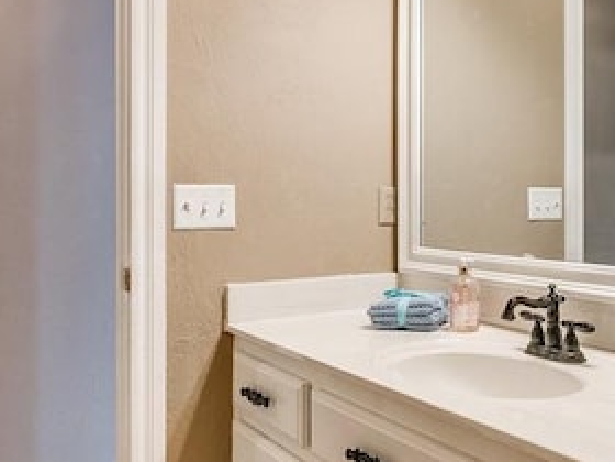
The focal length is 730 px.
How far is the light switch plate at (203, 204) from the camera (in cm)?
186.8
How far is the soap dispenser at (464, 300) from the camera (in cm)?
181.9
